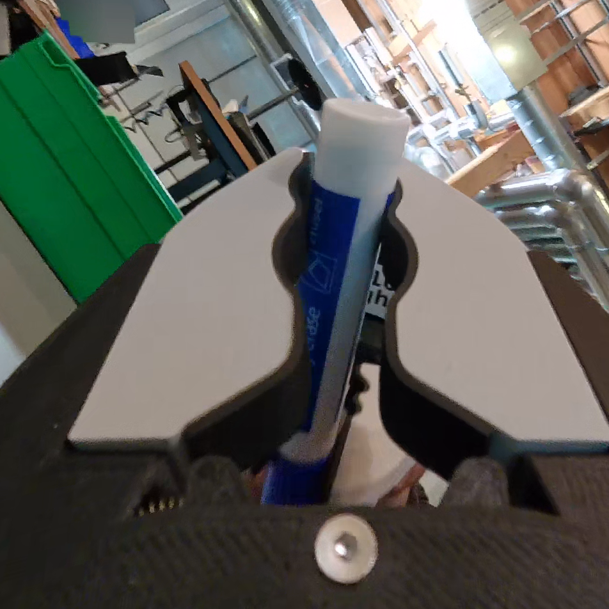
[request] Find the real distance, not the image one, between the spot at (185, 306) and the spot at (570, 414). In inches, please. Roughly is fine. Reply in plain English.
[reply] About 2 inches.
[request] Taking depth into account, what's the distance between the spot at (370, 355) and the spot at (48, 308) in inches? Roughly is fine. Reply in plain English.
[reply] They're about 10 inches apart.
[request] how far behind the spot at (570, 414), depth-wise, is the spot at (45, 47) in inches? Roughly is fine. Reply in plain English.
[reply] Estimated 14 inches.
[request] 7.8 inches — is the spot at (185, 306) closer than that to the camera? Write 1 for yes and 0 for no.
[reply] 1
